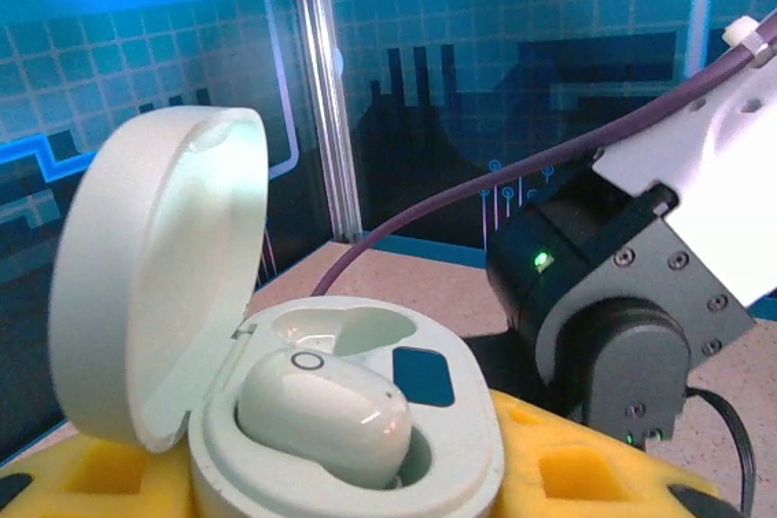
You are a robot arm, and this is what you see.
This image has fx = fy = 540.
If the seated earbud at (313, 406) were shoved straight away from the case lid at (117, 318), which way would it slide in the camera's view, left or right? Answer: Right.
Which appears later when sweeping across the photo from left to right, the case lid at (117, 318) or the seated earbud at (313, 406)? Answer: The seated earbud.
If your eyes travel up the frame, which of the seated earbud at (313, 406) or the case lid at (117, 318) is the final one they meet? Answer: The case lid.
